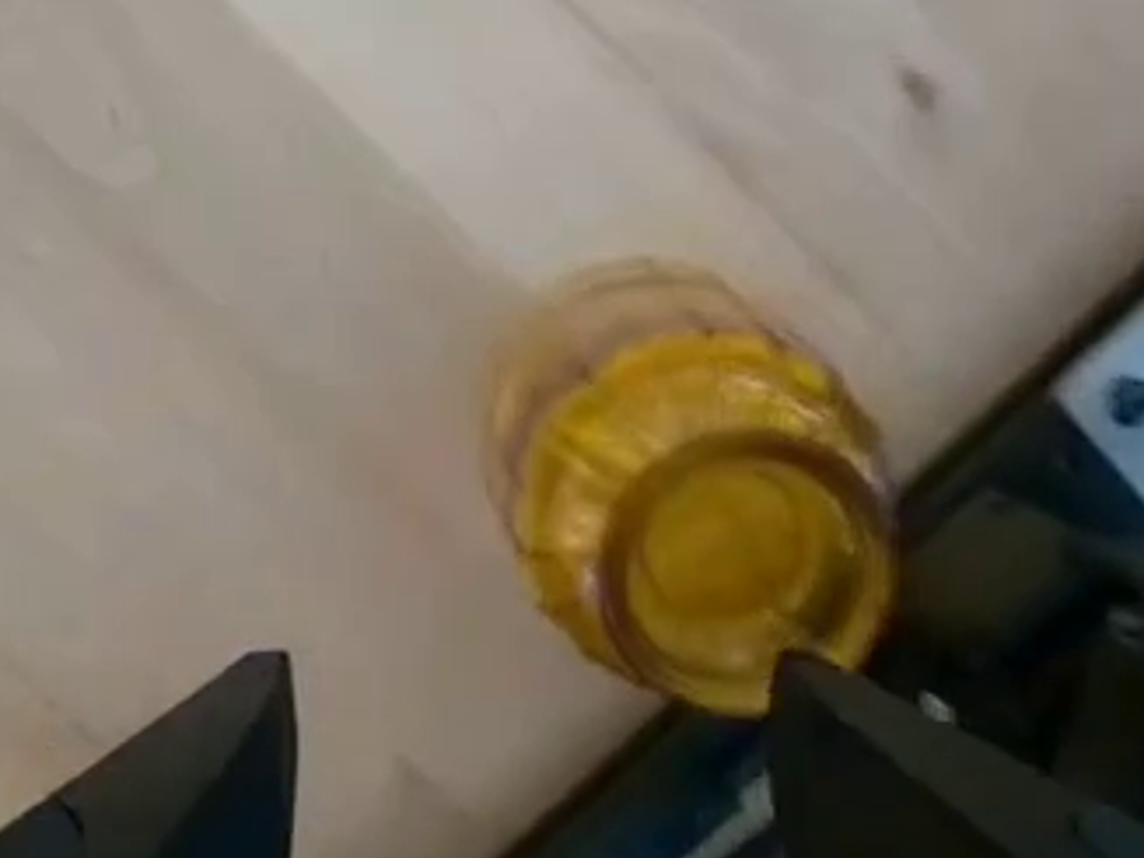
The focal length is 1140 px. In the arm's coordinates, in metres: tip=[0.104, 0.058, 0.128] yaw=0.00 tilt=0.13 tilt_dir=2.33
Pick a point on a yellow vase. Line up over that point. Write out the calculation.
Yellow vase: pixel (701, 520)
Spot straight below the gripper: (563, 432)
Offset right in the image ≈ 0.017 m
Offset up in the image ≈ 0.008 m, ignoring height (the point only appears below the landing spot because of the viewpoint)
Image right, in the arm's axes = (cos(yaw), sin(yaw)) = (cos(0.00), sin(0.00)) = (1.000, 0.000)
Image up, in the arm's axes = (-sin(yaw), cos(yaw)) = (0.000, 1.000)
Move = offset right × image right + offset up × image up = 0.017 × (1.000, 0.000) + 0.008 × (0.000, 1.000) = (0.017, 0.008) m
Target = tip + move = (0.104, 0.058) + (0.017, 0.008) = (0.121, 0.066) m
Distance to move = √(0.017² + 0.008²) = 0.019 m
Already lined up (within 0.02 m)? 0.019 < 0.02, so yes
